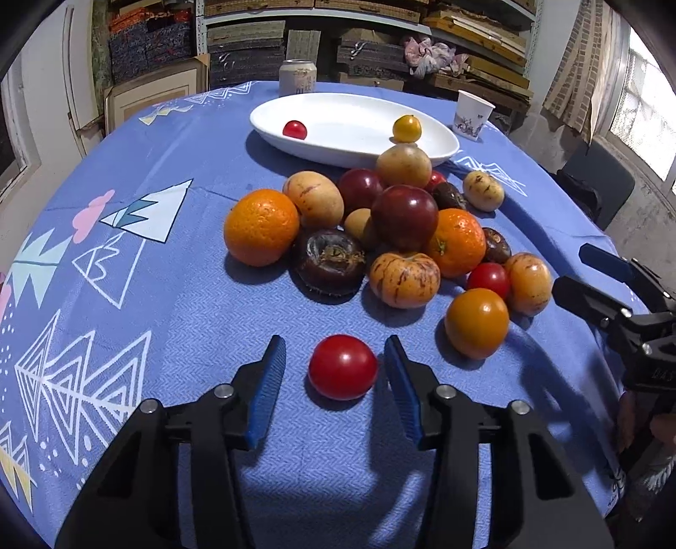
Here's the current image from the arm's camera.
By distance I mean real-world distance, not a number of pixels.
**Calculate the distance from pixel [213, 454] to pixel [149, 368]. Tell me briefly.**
roughly 3.8 inches

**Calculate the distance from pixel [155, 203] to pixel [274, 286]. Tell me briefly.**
roughly 6.2 inches

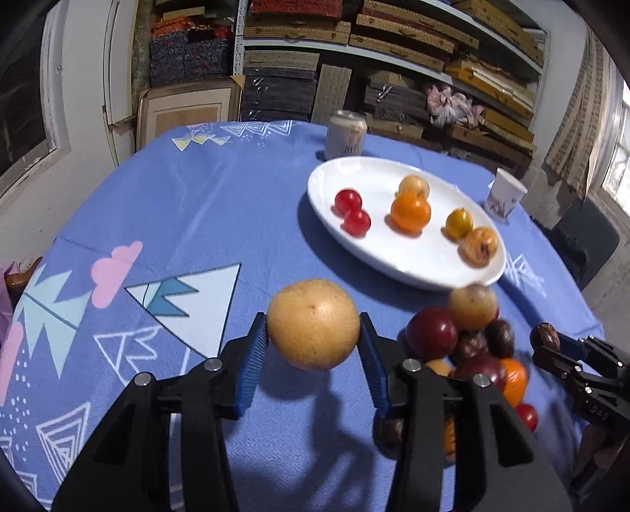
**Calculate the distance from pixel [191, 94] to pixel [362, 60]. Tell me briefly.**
roughly 36.7 inches

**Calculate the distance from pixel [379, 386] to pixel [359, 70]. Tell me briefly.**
roughly 57.1 inches

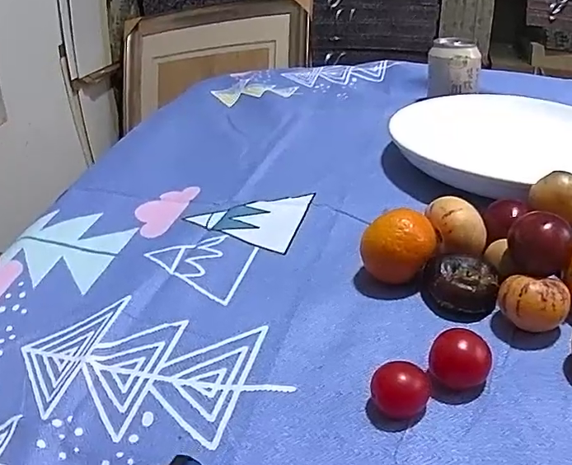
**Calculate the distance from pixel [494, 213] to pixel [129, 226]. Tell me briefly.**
roughly 11.7 inches

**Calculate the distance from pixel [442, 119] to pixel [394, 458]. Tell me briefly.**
roughly 15.7 inches

